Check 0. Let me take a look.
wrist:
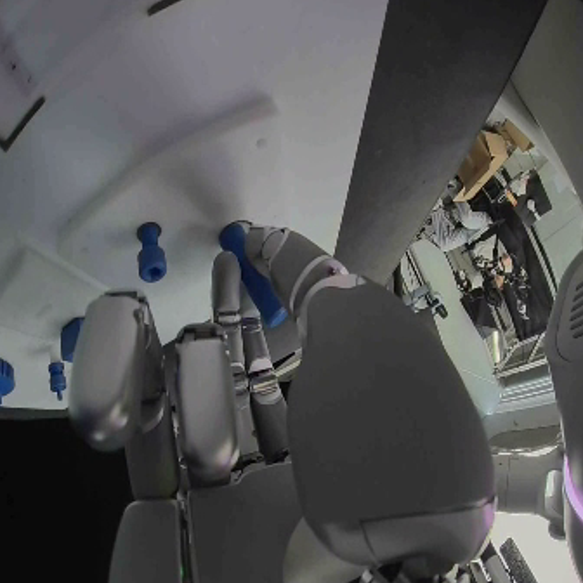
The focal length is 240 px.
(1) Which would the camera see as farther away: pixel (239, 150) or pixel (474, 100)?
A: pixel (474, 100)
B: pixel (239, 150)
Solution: A: pixel (474, 100)
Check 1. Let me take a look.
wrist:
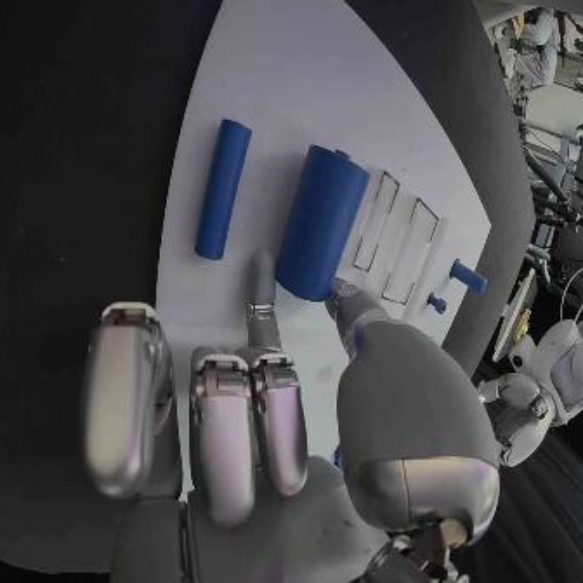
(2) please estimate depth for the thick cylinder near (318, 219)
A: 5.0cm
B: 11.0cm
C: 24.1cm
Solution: B: 11.0cm
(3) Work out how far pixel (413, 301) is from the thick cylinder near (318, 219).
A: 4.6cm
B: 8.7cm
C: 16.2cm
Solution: C: 16.2cm
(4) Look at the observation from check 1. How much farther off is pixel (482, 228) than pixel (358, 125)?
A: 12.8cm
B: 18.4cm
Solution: A: 12.8cm
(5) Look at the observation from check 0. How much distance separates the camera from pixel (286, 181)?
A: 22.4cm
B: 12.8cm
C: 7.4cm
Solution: B: 12.8cm
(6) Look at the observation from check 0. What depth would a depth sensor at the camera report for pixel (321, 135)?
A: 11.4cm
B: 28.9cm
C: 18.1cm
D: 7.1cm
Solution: A: 11.4cm
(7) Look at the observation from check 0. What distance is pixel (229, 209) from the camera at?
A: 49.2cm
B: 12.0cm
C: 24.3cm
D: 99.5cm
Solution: B: 12.0cm
